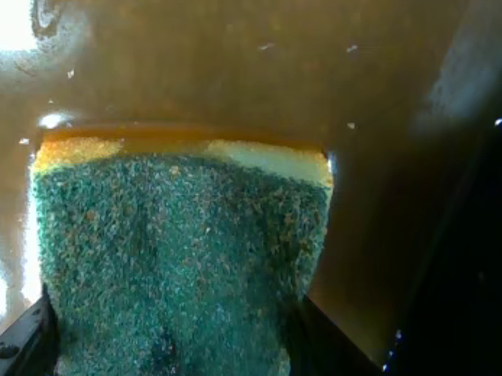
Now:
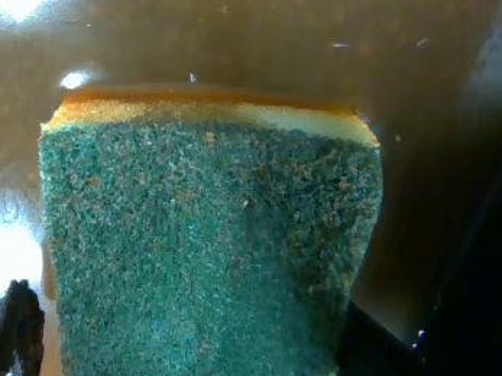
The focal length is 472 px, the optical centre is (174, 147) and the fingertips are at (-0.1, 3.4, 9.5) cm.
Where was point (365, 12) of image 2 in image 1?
[323, 51]
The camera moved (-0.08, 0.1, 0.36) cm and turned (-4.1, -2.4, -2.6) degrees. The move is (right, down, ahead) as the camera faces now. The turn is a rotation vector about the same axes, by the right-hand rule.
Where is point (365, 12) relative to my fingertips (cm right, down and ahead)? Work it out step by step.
Same point in image 1: (323, 51)
Lens distortion: small
Without the rotation = (323, 51) rotated by (4.1, 2.4, 2.6) degrees = (353, 21)
Parallax in x = 353 - 365 = -12 px
Pixels from centre = 353 - 174 = 179 px
Depth = (focal length * move right - pixels from centre * move ahead) / parallax = (472 * (-0.08) - 179 * 0.36) / (-12) = (-37.76 - 64.44) / (-12) = -102.2 / (-12) = 8.5 cm
Right of the camera = (x - centre x) * depth / focal length = (365 - 174) * 8.5 / 472 = 3.4 cm
Down from the camera = (y - centre y) * depth / focal length = (12 - 147) * 8.5 / 472 = -2.4 cm
Offset = (right, down, depth) - fingertips = (3.4, -2.4, 8.5) - (-0.1, 3.4, 9.5) = (3.5, -5.8, -1.0) cm
Is that point where the fingertips would close? no
